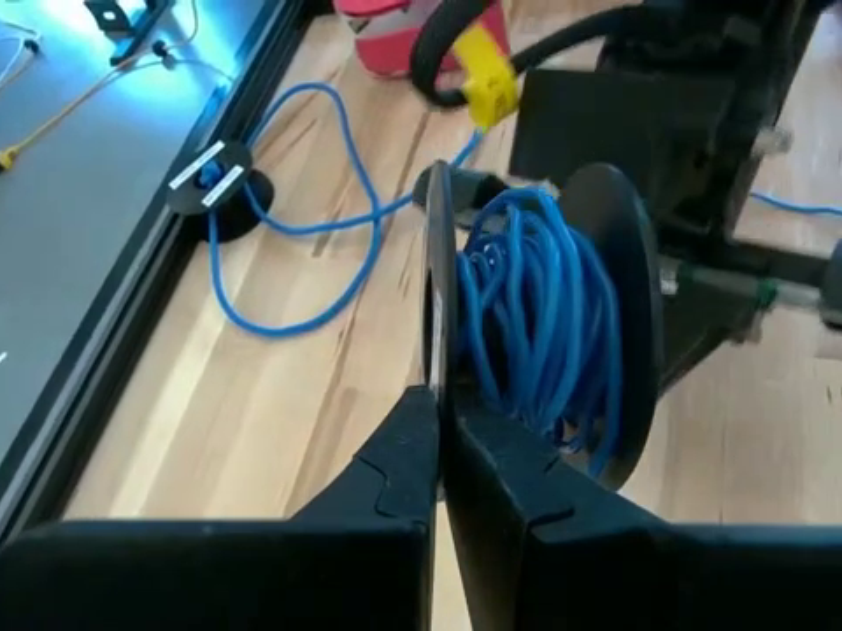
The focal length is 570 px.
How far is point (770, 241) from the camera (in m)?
0.28
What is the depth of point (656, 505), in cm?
23.7
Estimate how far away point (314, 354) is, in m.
0.33
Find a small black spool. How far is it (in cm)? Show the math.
Location: (220, 198)
Opposite edges: (194, 161), (251, 228)
Size in pixels = sqrt((251 - 194)^2 + (228 - 161)^2) = 88 px
True size: about 6.4 cm
Distance = focal length * true size / size in pixels = 570 * 6.4 / 88 = 41.5 cm
